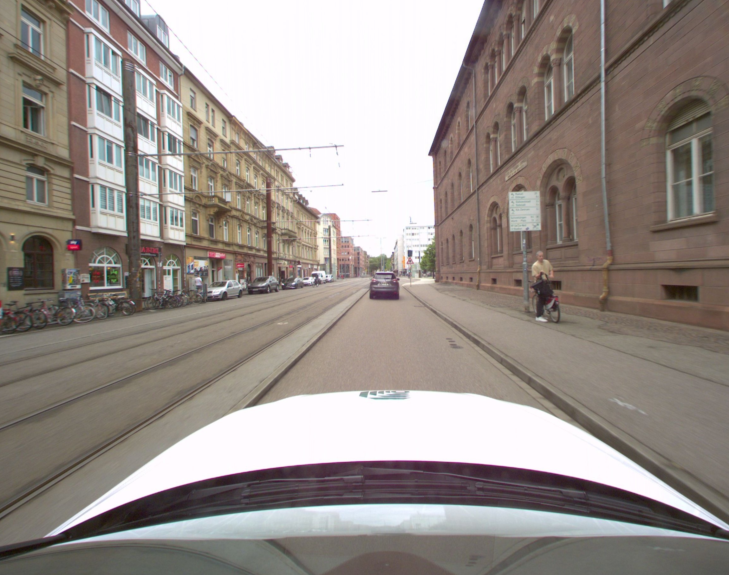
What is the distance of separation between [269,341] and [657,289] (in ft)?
31.0

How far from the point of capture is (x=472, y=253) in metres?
24.6

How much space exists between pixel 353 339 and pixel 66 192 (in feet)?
62.5

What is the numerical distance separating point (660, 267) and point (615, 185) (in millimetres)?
2881

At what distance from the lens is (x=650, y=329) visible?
602 cm

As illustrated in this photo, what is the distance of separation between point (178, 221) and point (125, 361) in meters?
22.8

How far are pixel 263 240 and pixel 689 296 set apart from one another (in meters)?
41.9

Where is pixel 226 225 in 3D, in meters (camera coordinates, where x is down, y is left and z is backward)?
(-6.51, 14.50, -33.13)

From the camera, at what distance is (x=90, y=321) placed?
11.3 meters

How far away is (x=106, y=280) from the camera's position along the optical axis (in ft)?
62.5

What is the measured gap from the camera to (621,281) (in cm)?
849

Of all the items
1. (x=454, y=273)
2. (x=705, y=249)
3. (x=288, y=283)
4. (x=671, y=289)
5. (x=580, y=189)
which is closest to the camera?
(x=705, y=249)

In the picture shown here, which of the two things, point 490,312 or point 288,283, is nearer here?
point 490,312

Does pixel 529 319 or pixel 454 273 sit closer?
pixel 529 319

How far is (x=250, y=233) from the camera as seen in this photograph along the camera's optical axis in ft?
126

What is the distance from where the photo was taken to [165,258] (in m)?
25.5

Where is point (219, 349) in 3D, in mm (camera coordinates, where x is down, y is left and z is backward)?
(1135, 2688, -5973)

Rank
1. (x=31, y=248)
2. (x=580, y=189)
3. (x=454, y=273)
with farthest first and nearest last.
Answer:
1. (x=454, y=273)
2. (x=31, y=248)
3. (x=580, y=189)

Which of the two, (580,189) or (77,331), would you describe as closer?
(77,331)

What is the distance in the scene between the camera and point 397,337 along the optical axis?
7.00m

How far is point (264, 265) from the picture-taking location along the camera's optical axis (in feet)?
139

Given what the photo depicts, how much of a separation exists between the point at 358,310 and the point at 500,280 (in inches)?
398

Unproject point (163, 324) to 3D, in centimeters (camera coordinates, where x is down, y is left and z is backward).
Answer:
(105, 596, -954)
